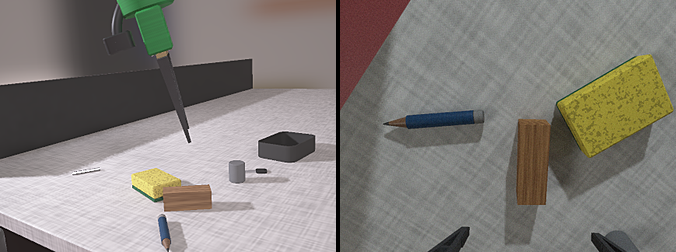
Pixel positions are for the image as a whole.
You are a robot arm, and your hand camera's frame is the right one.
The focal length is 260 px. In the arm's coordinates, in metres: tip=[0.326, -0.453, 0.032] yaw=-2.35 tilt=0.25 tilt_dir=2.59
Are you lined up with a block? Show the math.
Block: pixel (532, 161)
Going straight down, the gripper lands at: (521, 174)
Error right in the picture: about 0.009 m
Error up in the picture: about 0.013 m
Picture right, in the arm's axes = (cos(yaw), sin(yaw)) = (cos(-2.35), sin(-2.35)) = (-0.703, -0.711)
Picture up, in the arm's axes = (-sin(yaw), cos(yaw)) = (0.711, -0.703)
Move = error right * picture right + error up * picture up = 0.009 * (-0.703, -0.711) + 0.013 * (0.711, -0.703) = (0.003, -0.016) m
New position = tip + move = (0.326, -0.453) + (0.003, -0.016) = (0.329, -0.469) m
Length of the move = sqrt(0.003^2 + (-0.016)^2) = 0.016 m
Lined up (within 0.02 m)? 0.016 < 0.02, so yes
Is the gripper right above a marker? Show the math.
Marker: pixel (439, 119)
Going straight down, the gripper lands at: (521, 174)
Error right in the picture: about -0.075 m
Error up in the picture: about 0.042 m
Picture right, in the arm's axes = (cos(yaw), sin(yaw)) = (cos(-2.35), sin(-2.35)) = (-0.703, -0.711)
Picture up, in the arm's axes = (-sin(yaw), cos(yaw)) = (0.711, -0.703)
Move = error right * picture right + error up * picture up = -0.075 * (-0.703, -0.711) + 0.042 * (0.711, -0.703) = (0.083, 0.024) m
New position = tip + move = (0.326, -0.453) + (0.083, 0.024) = (0.409, -0.429) m
Length of the move = sqrt(0.083^2 + 0.024^2) = 0.086 m
Lined up (within 0.02 m)? 0.086 >= 0.02, so no
